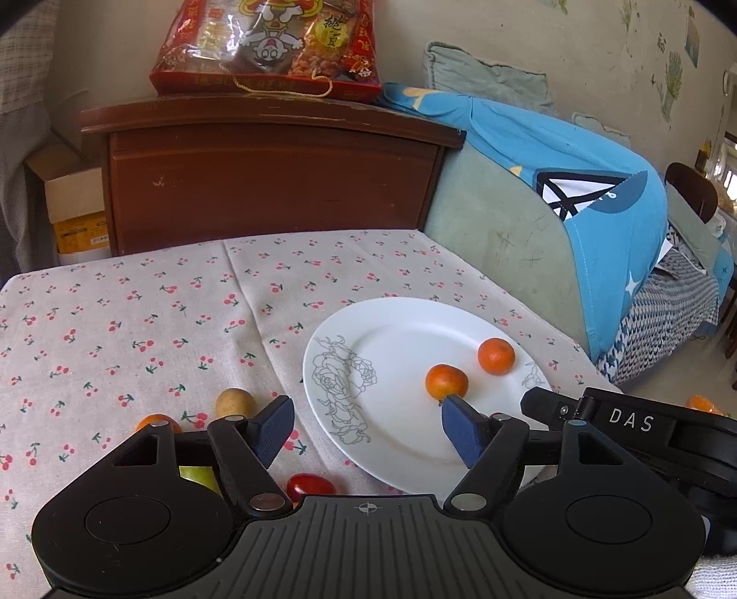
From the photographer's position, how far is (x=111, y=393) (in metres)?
0.19

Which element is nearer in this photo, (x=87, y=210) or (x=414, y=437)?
(x=414, y=437)

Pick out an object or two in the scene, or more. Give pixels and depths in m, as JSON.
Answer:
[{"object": "round white china plate", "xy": [401, 323], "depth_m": 0.311}, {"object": "dark brown wooden cabinet", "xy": [272, 180], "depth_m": 0.378}]

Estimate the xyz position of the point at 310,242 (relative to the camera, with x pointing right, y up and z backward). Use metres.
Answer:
(-0.071, 0.093, -0.406)

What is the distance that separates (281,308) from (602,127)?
4.040 feet

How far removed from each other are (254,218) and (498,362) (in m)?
0.32

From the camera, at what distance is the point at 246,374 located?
0.759ft

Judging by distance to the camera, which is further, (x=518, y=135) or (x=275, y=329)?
(x=518, y=135)

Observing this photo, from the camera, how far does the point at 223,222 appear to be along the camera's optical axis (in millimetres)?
381

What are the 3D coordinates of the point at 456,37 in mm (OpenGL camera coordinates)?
(228, 735, -653)

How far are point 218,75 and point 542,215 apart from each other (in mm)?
520

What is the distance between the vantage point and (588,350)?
327 mm

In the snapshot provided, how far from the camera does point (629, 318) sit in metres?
0.36

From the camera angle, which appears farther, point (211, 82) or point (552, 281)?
point (211, 82)

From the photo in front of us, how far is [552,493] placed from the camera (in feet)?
0.19

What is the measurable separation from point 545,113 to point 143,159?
0.99 metres

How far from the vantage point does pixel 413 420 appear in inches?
9.06

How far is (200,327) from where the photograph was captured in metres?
0.26
